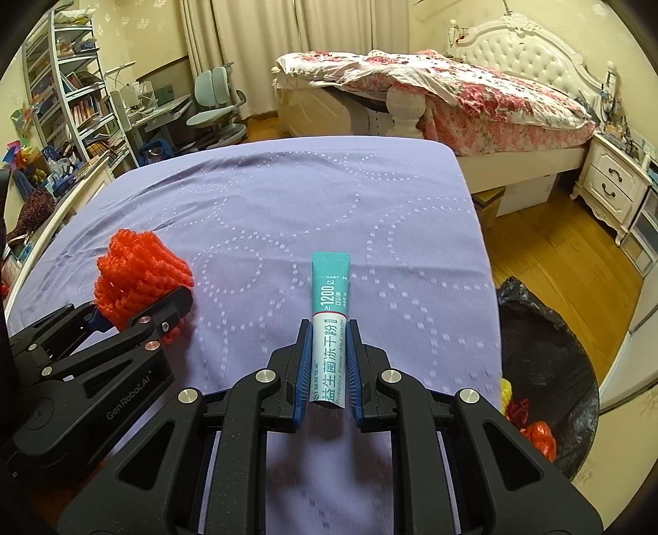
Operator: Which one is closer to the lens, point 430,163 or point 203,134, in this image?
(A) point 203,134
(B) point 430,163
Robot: B
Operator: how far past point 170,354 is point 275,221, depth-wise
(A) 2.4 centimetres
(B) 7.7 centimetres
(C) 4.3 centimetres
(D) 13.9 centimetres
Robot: B
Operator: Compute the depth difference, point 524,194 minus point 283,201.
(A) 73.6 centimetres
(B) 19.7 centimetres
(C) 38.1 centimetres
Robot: A
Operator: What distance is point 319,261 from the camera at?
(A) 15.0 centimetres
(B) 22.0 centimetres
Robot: A
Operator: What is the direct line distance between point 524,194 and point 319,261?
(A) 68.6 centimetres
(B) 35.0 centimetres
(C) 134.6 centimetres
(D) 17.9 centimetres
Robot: C
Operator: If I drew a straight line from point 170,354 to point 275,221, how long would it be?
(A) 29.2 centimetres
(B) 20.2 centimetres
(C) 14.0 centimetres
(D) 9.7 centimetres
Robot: C
